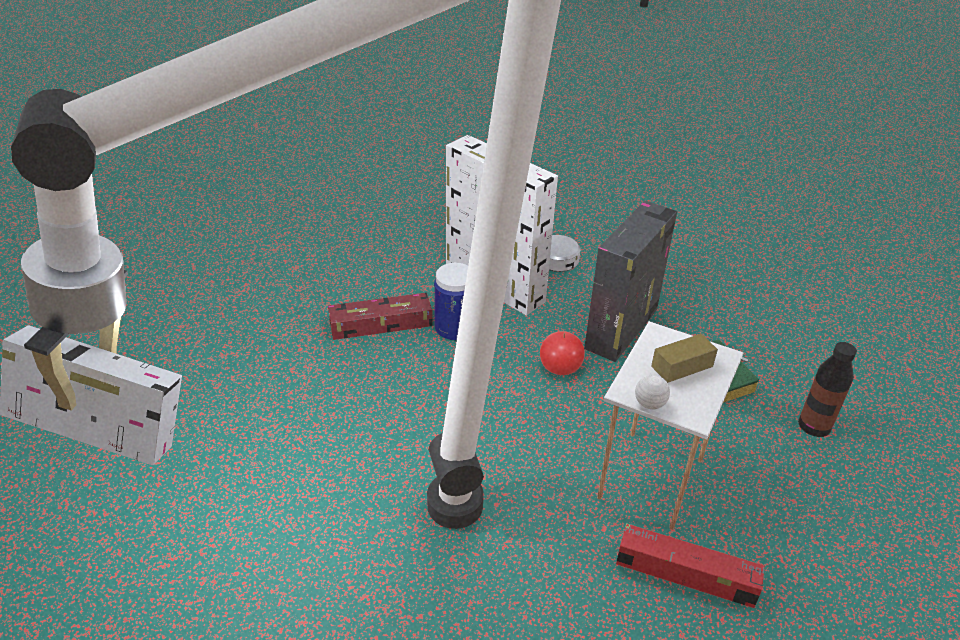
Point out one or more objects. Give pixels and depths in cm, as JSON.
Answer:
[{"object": "box", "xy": [684, 357], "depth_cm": 106.2}]

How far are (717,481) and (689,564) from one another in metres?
0.196

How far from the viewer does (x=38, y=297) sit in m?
0.741

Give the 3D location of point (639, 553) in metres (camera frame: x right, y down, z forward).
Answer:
(0.207, 0.304, 1.074)

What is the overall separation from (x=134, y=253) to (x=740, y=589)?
49.51 inches

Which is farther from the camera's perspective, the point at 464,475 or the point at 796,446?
the point at 796,446

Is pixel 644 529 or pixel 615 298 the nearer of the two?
pixel 644 529

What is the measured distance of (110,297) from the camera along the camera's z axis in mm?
766

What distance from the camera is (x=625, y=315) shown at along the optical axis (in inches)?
53.51

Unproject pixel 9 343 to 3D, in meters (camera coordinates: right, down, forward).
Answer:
(-0.481, 0.024, 0.844)

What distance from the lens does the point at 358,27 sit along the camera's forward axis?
2.235ft

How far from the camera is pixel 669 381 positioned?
1.071m

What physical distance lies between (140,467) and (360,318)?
424 millimetres

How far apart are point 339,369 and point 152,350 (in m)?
0.326

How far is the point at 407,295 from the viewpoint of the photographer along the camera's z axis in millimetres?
1482

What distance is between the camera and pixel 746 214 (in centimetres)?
179.7

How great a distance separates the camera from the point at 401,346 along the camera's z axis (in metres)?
1.434

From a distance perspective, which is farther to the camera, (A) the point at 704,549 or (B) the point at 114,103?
(A) the point at 704,549
